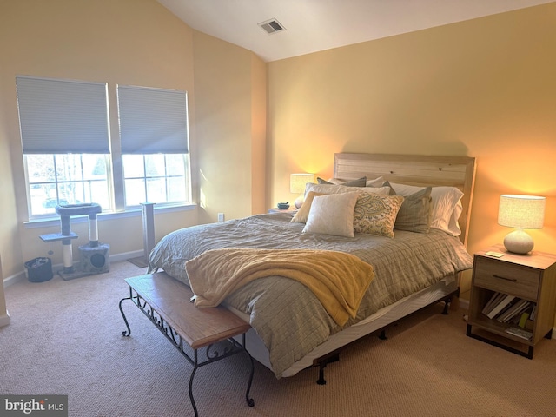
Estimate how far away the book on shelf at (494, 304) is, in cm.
296.1
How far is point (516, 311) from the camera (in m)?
2.851
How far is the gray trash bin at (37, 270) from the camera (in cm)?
397.5
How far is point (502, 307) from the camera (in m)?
2.895
